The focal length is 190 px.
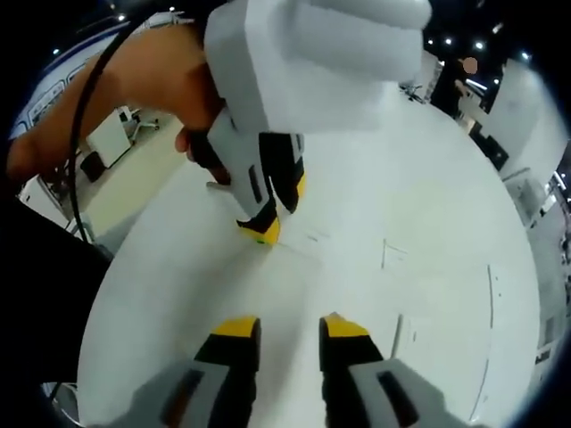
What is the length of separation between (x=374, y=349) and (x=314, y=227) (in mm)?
153

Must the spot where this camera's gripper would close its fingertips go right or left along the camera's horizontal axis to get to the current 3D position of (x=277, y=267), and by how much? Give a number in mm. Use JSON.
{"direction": "left", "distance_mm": 20}

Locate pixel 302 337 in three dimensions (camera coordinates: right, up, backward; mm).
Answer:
(13, -98, -146)

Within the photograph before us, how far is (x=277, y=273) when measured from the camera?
0.18 meters

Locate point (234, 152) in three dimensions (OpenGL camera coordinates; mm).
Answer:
(-24, 34, -78)

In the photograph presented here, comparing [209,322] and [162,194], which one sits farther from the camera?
[162,194]

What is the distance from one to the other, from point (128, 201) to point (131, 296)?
1393mm

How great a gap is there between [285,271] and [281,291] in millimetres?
20

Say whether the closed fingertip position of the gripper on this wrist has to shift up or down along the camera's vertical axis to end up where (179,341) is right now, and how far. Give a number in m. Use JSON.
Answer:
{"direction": "down", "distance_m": 0.051}

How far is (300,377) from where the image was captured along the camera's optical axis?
12.5 centimetres

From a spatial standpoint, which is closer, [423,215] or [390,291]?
[390,291]

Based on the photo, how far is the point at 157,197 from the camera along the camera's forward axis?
219mm

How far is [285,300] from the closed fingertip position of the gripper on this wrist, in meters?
0.04

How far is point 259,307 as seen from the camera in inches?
6.25

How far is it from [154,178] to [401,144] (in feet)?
5.12

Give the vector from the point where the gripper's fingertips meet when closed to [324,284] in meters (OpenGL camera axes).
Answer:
(0.025, -0.001, -0.047)

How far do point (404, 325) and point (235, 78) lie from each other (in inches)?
9.21

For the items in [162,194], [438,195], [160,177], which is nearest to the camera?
[162,194]

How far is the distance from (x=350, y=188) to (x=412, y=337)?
208 millimetres

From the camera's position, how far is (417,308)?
0.16 meters

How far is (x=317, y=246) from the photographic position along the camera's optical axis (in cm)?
19.7

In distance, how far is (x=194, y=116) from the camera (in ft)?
0.22

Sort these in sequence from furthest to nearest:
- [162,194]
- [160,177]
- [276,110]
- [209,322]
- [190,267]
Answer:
[160,177]
[162,194]
[190,267]
[209,322]
[276,110]

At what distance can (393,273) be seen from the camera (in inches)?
7.27

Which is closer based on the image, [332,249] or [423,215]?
[332,249]

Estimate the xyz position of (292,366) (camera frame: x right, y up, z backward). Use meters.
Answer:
(0.004, -0.121, -0.130)

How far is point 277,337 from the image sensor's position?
5.70 inches
